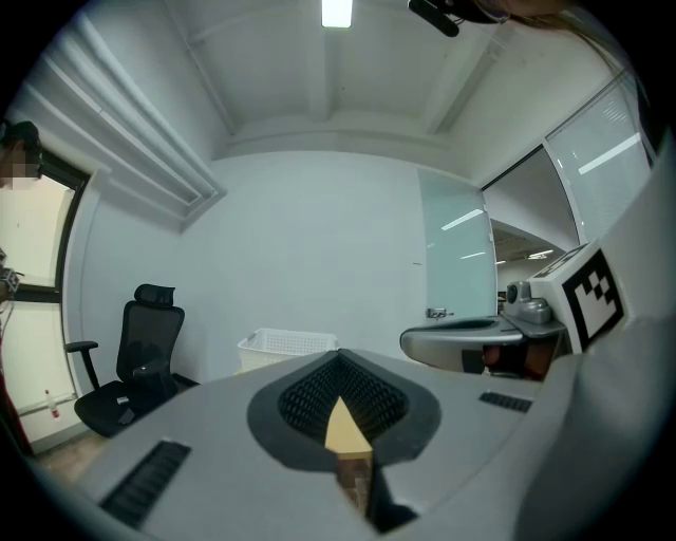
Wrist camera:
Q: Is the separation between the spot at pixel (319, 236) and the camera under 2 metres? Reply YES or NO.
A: YES.
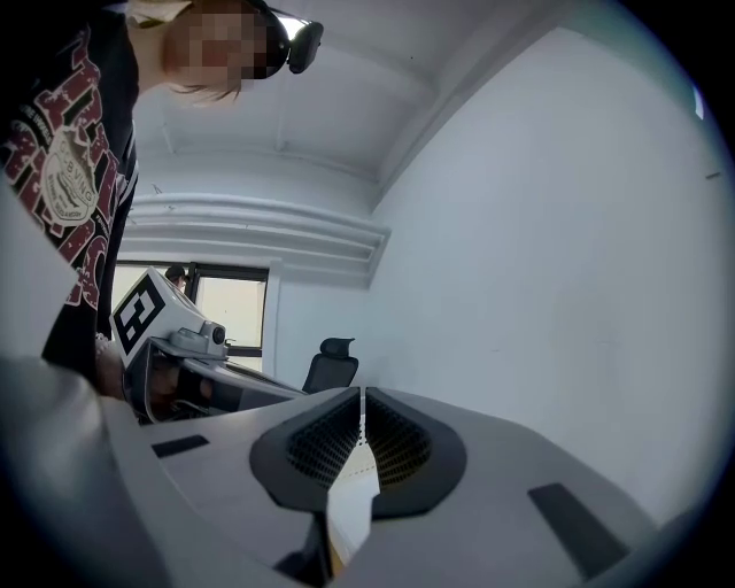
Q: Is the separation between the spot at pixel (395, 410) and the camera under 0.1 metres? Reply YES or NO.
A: YES.
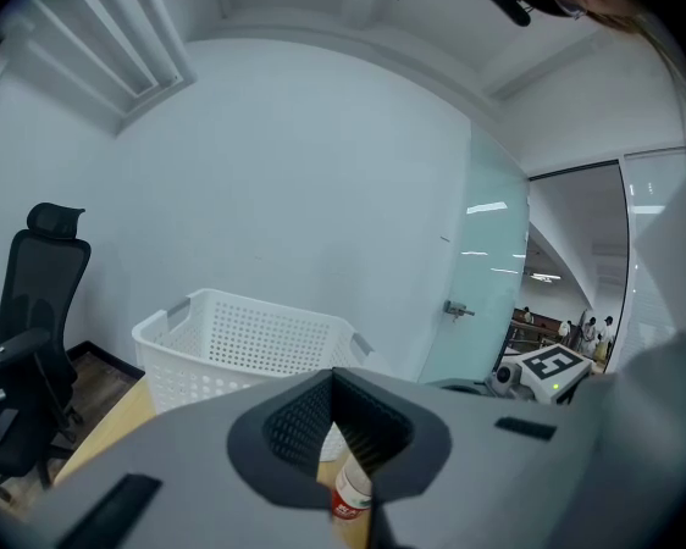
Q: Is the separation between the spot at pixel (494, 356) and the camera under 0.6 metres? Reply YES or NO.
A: NO.
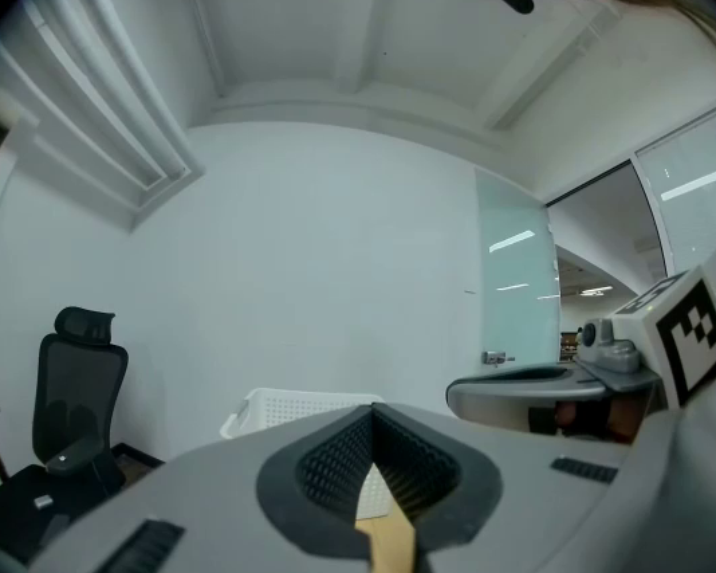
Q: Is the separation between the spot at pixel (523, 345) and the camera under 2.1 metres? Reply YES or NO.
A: YES.
